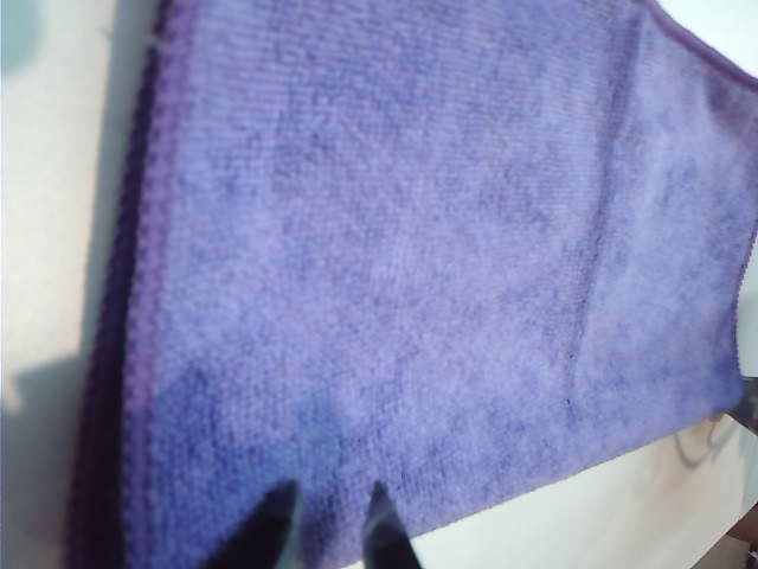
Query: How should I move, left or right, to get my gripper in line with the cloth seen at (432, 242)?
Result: right
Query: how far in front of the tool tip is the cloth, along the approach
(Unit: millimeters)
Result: roughly 59 mm
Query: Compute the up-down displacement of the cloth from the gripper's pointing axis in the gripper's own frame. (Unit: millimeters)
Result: up by 23 mm
